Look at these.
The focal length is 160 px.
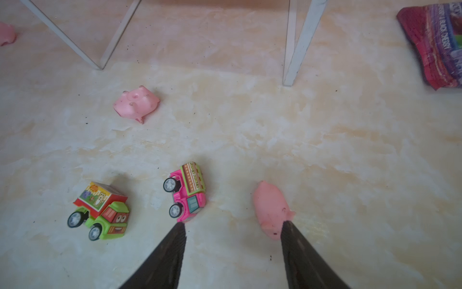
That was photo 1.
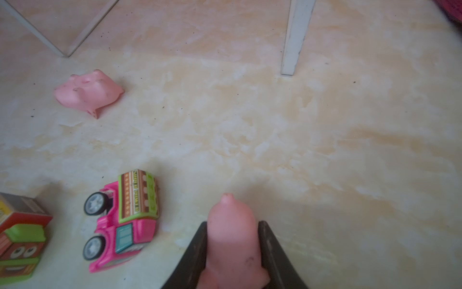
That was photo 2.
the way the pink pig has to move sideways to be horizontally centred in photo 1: right.
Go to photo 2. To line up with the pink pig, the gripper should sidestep left.
